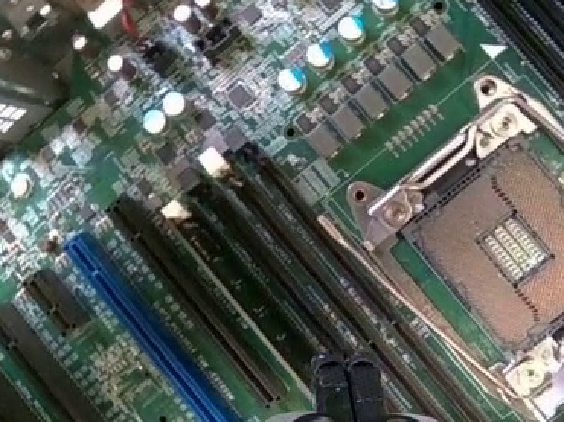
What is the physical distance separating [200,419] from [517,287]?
11.6cm

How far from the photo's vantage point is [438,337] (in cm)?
20.3

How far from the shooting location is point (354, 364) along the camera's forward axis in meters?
0.151

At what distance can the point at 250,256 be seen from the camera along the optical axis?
209 mm

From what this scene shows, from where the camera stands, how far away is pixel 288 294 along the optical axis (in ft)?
0.677

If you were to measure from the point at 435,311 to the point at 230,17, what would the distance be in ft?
0.408

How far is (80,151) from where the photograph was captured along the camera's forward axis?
0.221 metres

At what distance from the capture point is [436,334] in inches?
7.99

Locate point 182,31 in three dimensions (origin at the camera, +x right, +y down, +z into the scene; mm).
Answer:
(-35, -64, 214)

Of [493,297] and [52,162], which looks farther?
[52,162]

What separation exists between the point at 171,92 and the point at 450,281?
0.386 feet

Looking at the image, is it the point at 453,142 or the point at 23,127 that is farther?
the point at 23,127

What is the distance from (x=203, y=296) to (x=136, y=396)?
4.8 cm

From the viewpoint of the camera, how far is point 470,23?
0.658 feet

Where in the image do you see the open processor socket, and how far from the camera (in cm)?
[508,247], 19.9 cm

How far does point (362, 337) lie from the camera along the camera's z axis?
0.202 m

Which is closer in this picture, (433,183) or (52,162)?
(433,183)

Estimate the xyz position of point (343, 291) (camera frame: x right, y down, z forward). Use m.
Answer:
(0.021, 0.028, 0.207)
